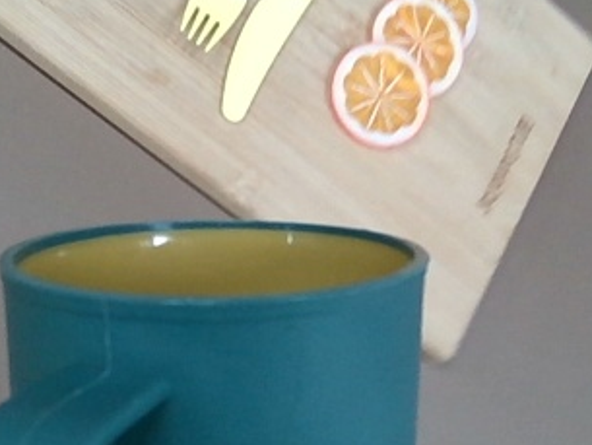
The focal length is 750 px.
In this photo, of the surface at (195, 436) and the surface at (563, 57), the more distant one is the surface at (563, 57).
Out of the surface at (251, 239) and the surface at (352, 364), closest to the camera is the surface at (352, 364).
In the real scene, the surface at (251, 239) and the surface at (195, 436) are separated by 72 mm, point to point.
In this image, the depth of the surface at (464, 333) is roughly 423 mm.
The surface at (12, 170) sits 341 mm from the camera.
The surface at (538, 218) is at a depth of 462 mm.
